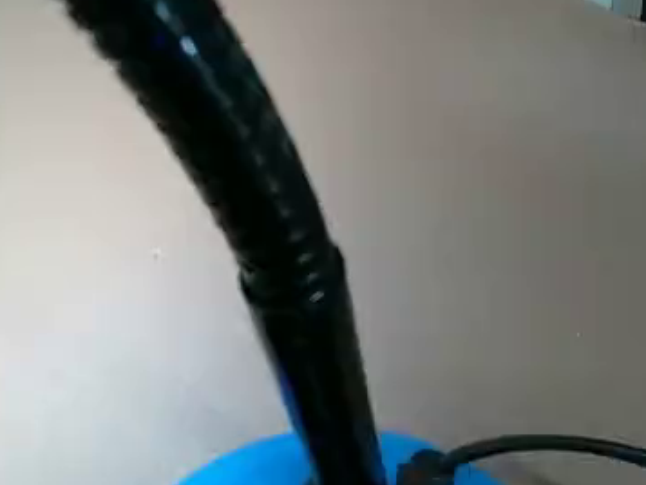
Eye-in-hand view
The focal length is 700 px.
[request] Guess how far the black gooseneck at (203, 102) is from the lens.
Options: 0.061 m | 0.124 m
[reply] 0.061 m
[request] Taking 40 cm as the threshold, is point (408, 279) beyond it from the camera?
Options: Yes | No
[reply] No
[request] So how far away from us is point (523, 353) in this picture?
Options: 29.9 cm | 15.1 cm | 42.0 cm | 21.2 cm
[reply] 21.2 cm
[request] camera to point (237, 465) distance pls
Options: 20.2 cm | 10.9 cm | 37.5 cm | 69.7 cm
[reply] 20.2 cm
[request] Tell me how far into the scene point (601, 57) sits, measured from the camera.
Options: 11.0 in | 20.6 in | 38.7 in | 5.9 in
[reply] 11.0 in
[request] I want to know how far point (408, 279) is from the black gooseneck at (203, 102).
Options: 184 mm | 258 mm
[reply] 184 mm
